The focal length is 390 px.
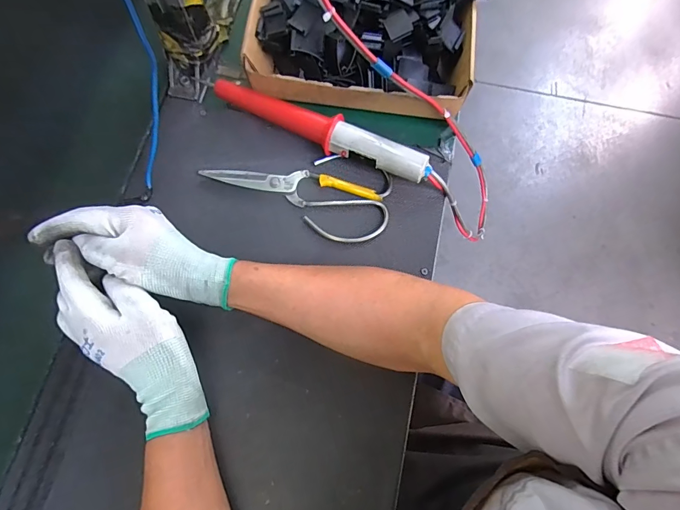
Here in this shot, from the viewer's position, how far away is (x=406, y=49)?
454mm

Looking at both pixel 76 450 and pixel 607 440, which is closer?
pixel 607 440

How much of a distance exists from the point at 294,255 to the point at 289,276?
6.9 centimetres

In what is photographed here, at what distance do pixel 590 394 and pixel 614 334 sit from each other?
2.03 inches

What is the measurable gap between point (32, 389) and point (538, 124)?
1558mm

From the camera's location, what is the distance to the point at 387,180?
0.44 m

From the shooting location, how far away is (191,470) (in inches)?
12.17

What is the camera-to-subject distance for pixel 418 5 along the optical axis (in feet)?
1.42

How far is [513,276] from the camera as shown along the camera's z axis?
1215 mm

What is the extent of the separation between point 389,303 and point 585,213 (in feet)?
4.11

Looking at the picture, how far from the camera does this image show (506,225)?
126.7 centimetres

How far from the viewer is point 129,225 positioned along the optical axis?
34.1 centimetres

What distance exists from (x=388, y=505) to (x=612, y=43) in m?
1.95

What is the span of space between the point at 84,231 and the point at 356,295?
24.4 centimetres

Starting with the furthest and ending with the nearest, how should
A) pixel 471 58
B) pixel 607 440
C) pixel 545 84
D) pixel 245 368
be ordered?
pixel 545 84
pixel 471 58
pixel 245 368
pixel 607 440

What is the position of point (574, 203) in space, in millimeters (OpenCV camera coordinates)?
(788, -171, 1308)

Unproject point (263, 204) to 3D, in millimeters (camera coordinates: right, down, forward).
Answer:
(-82, -53, 427)

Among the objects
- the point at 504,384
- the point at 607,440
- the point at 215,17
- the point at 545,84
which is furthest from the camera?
the point at 545,84

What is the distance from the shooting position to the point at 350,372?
1.224ft

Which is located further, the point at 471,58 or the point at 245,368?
the point at 471,58

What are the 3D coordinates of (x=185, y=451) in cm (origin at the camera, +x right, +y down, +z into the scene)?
(-12.5, 16.0, 31.2)

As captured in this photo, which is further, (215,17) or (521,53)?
(521,53)

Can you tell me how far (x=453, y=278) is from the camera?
117.8 centimetres
